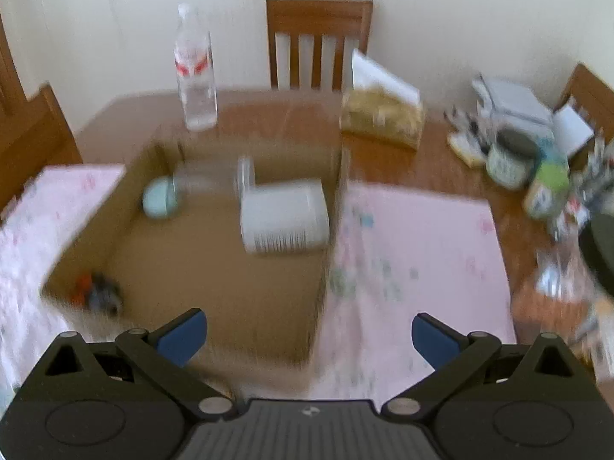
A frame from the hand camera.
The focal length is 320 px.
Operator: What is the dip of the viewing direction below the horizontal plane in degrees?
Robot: 48 degrees
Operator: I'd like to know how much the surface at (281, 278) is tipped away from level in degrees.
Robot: 4 degrees
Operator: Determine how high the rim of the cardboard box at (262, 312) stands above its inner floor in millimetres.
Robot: 57 millimetres
